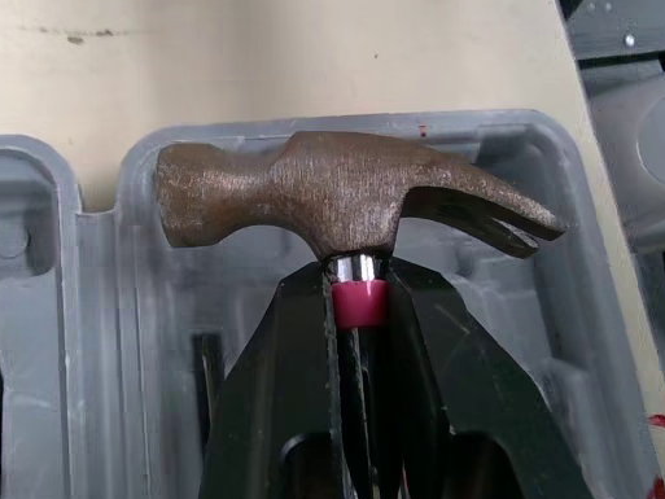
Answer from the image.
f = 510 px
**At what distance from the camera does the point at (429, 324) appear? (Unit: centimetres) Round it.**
approximately 7 centimetres

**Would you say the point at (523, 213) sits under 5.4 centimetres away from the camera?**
no

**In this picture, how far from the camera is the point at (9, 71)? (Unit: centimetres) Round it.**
approximately 13 centimetres

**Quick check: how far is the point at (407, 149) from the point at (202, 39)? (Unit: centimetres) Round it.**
approximately 8 centimetres

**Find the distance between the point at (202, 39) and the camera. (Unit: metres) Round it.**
approximately 0.14 metres

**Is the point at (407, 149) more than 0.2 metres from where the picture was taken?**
no

